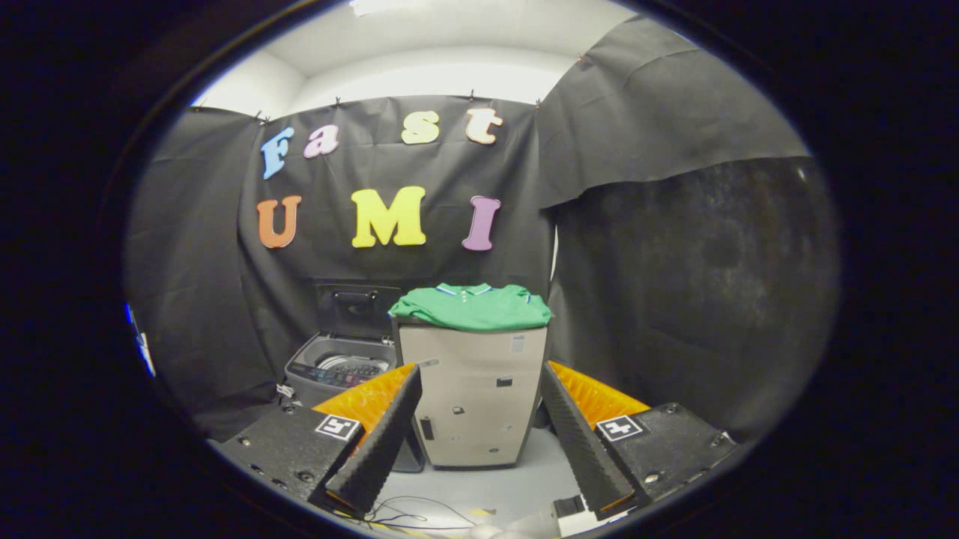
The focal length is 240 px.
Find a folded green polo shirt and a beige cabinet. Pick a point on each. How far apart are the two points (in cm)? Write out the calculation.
Folded green polo shirt: pixel (471, 308), depth ~ 61.3 cm
Beige cabinet: pixel (476, 397), depth ~ 56.3 cm
Difference across the image ~ 28.0 cm
Depth difference = 61.3 - 56.3 = 5.0 cm
Distance = sqrt(difference across the image**2 + depth difference**2) = sqrt(28.0**2 + 5.0**2) = 28.4 cm
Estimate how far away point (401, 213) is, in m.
1.06
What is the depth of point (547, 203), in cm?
107.6
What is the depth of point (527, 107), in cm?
107.2
